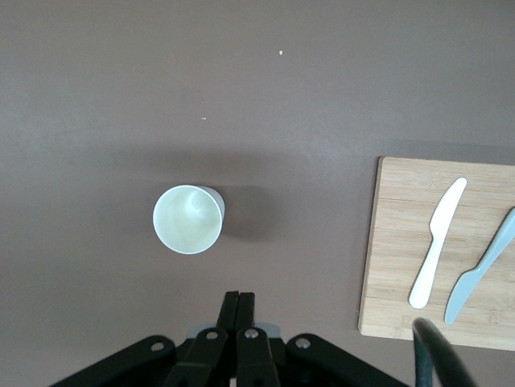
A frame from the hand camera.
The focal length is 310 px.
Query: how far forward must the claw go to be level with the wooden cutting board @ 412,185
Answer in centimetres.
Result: 22.1 cm
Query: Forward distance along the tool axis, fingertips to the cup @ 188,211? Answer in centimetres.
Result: 24.6 cm
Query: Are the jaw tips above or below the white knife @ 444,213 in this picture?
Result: below
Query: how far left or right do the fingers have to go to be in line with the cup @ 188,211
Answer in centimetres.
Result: left 7.9 cm
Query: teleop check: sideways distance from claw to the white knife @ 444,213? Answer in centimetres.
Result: right 24.1 cm
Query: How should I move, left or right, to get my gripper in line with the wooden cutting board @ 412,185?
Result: right
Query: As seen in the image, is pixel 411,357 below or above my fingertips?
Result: below
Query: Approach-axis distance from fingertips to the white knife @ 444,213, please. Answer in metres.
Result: 0.217 m
